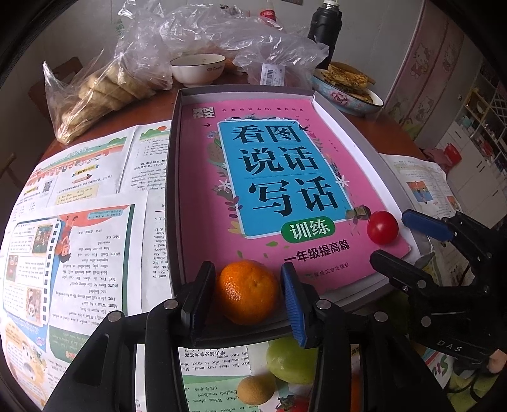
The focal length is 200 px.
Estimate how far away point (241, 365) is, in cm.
10.9
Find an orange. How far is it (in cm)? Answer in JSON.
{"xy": [247, 291], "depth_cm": 9.8}
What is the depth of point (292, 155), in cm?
21.0
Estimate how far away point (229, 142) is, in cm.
21.2
